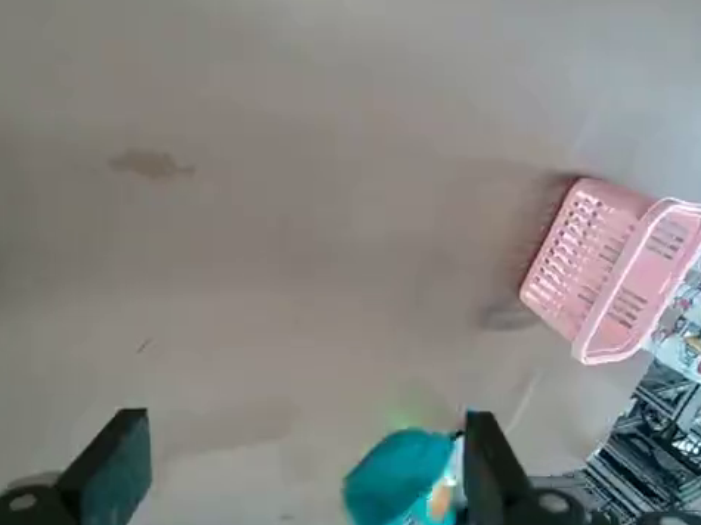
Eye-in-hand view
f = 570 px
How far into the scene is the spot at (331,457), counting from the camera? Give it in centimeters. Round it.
90 cm

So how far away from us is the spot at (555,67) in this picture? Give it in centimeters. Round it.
73 cm

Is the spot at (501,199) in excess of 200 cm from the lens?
No

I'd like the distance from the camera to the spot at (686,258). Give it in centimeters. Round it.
89 cm

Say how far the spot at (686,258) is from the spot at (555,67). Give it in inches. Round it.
15 in

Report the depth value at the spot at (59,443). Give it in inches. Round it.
24 in

